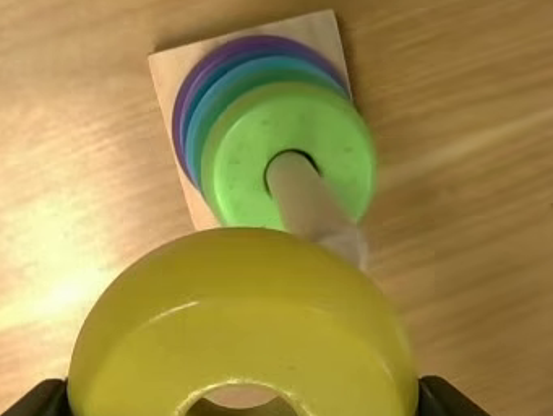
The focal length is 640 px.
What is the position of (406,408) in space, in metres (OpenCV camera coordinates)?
(0.016, 0.025, 0.082)

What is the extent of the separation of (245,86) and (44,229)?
0.156 metres

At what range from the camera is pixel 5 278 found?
1.023 ft

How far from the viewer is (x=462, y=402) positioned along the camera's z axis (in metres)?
0.078

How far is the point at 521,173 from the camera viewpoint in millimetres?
327

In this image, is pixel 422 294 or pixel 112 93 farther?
pixel 422 294

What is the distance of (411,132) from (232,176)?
15.9 cm

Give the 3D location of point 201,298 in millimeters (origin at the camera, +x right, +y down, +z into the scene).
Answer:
(-9, 11, 77)

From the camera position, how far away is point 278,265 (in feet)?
0.267

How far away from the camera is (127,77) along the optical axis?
29.0 cm

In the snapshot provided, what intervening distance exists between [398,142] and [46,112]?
6.68 inches

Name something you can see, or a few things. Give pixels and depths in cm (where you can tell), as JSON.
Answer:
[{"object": "light green ring", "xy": [244, 148]}, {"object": "pale peg", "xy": [308, 199], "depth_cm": 14.5}]

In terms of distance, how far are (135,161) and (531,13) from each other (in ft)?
0.657

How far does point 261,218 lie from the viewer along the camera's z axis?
7.14 inches

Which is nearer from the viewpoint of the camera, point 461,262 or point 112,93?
point 112,93

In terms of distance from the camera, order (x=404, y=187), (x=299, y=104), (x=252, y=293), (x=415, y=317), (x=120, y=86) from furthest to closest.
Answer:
1. (x=415, y=317)
2. (x=404, y=187)
3. (x=120, y=86)
4. (x=299, y=104)
5. (x=252, y=293)

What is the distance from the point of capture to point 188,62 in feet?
0.891

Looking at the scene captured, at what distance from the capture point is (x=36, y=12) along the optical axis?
27.6 centimetres
